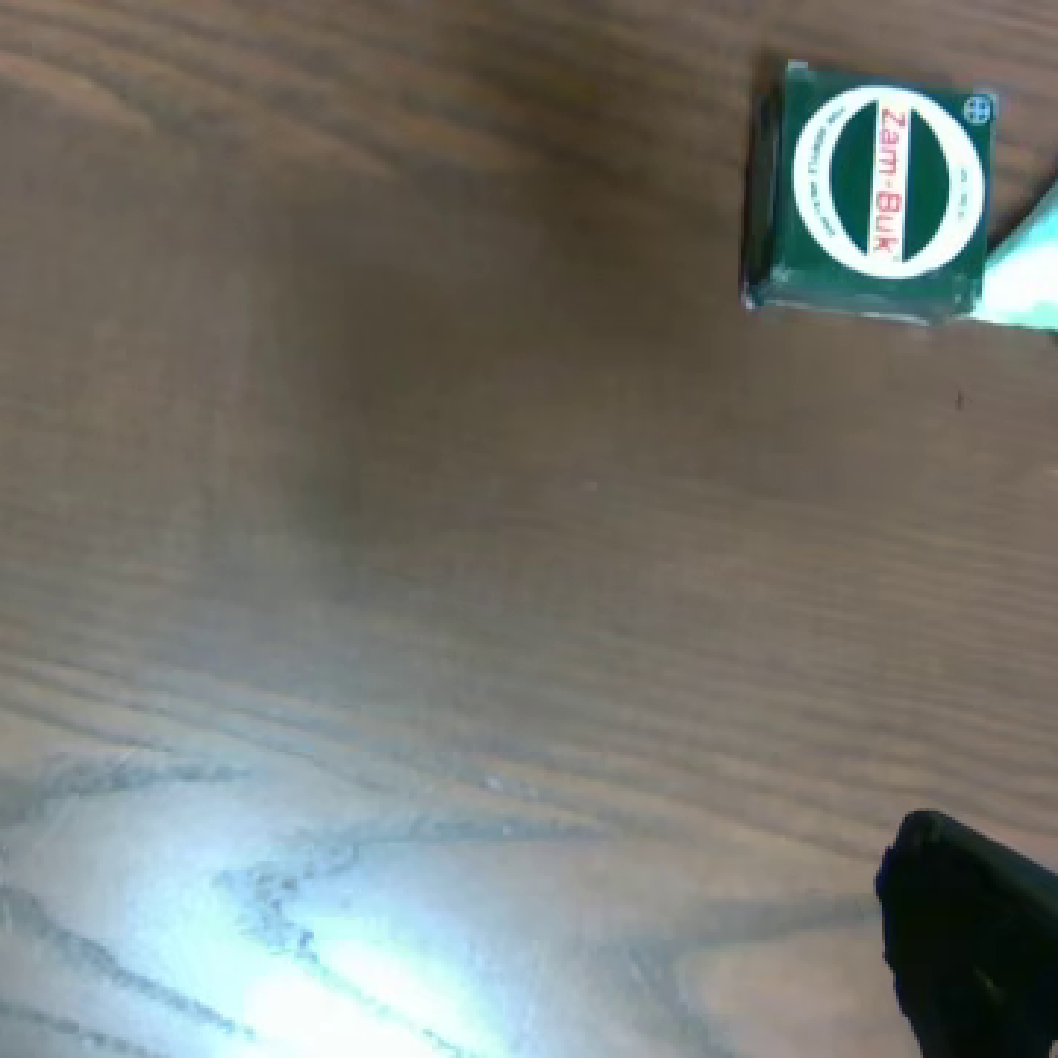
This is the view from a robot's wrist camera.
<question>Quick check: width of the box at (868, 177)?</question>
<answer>6.4 centimeters or so.</answer>
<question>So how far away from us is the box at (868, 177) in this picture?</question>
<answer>Looks like 26.2 centimeters.</answer>
